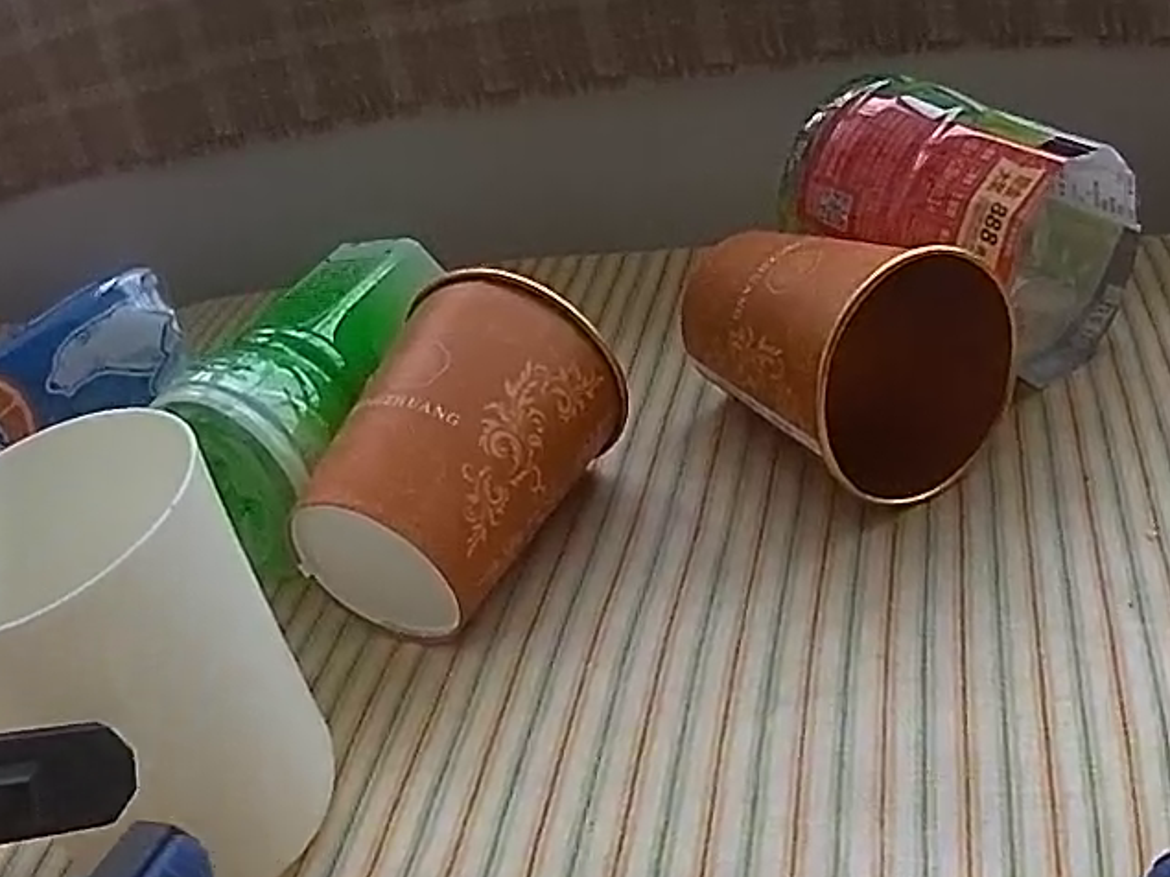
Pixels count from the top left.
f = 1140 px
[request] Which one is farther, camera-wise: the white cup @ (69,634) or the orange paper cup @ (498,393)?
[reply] orange paper cup
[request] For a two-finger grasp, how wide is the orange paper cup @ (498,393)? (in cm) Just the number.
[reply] 5.7
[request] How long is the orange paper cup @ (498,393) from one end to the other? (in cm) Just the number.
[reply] 10.1
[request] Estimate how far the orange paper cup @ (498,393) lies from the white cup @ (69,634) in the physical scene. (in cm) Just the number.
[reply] 13.5
